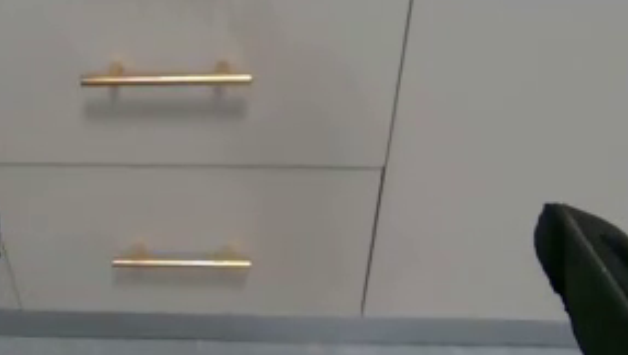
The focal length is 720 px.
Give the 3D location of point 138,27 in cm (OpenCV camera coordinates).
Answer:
(-14.4, -12.3, 59.2)

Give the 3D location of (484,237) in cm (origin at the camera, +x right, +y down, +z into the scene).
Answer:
(17.4, 6.4, 77.3)

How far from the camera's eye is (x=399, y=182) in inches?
28.23

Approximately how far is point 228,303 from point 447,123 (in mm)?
319

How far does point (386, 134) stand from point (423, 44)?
0.092 m

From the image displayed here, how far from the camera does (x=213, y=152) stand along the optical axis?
26.66 inches

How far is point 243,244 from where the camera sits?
0.754 m

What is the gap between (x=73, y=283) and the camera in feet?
2.553

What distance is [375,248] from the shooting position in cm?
76.9

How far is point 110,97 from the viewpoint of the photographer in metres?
0.632

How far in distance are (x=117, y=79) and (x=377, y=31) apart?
219 millimetres

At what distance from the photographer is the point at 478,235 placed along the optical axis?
770 millimetres

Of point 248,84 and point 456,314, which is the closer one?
point 248,84

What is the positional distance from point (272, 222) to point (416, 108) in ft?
0.605

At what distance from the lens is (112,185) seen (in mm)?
693

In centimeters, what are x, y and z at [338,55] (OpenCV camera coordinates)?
(1.8, -10.1, 62.4)

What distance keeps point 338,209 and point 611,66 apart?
26.8 cm

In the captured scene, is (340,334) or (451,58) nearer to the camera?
(451,58)

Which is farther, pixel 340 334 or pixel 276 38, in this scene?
pixel 340 334

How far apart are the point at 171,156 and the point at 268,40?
0.487 feet

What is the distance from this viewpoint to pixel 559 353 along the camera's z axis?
945 mm
